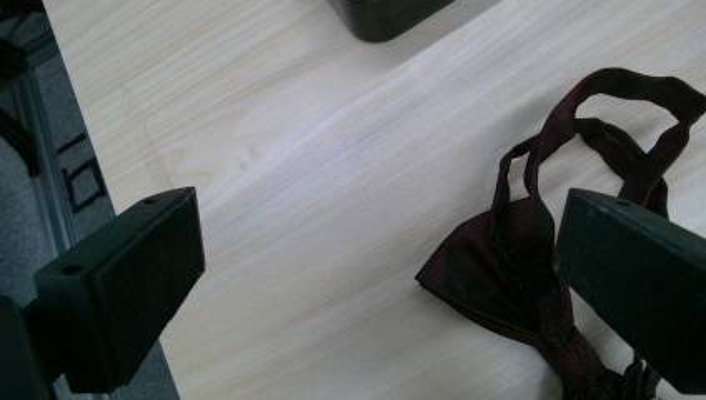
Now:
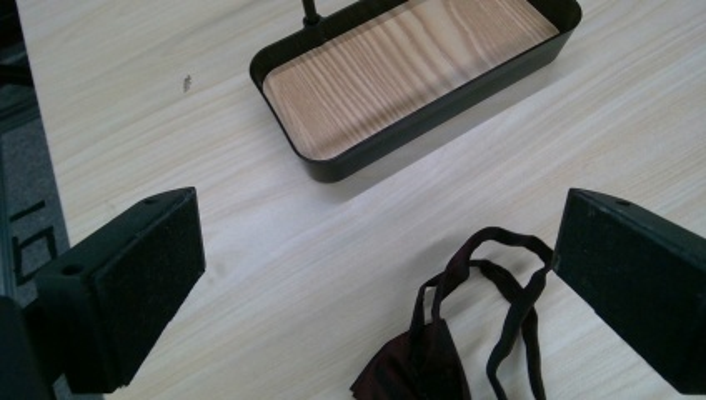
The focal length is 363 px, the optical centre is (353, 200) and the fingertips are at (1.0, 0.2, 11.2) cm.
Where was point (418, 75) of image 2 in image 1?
out of view
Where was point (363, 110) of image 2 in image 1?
out of view
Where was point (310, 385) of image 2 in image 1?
[366, 277]
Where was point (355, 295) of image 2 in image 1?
[417, 174]
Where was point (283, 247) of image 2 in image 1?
[326, 122]
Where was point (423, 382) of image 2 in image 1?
[514, 264]
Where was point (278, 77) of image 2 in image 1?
out of view
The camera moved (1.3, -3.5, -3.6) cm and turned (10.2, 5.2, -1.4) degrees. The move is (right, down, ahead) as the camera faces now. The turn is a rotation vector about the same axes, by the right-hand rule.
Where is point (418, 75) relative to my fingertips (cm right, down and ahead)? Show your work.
Match in image 1: out of view, so can't triangulate
Depth by eye ≈ 24.1 cm
Right of the camera = (x − centre x) × depth / focal length = (418 − 353) × 24.1 / 363 = 4.3 cm
Down from the camera = (y − centre y) × depth / focal length = (75 − 200) × 24.1 / 363 = -8.3 cm
From the fingertips = (right, down, depth) − fingertips = (4.3, -8.3, 24.1) − (1.0, 0.2, 11.2) = (3.3, -8.5, 12.9) cm
Between the fingers? no
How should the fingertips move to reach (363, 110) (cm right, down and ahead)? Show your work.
Match in image 1: out of view, so can't triangulate
Depth by eye ≈ 23.5 cm
Right of the camera = (x − centre x) × depth / focal length = (363 − 353) × 23.5 / 363 = 0.6 cm
Down from the camera = (y − centre y) × depth / focal length = (110 − 200) × 23.5 / 363 = -5.8 cm
From the fingertips = (right, down, depth) − fingertips = (0.6, -5.8, 23.5) − (1.0, 0.2, 11.2) = (-0.4, -6.0, 12.3) cm
Between the fingers? no
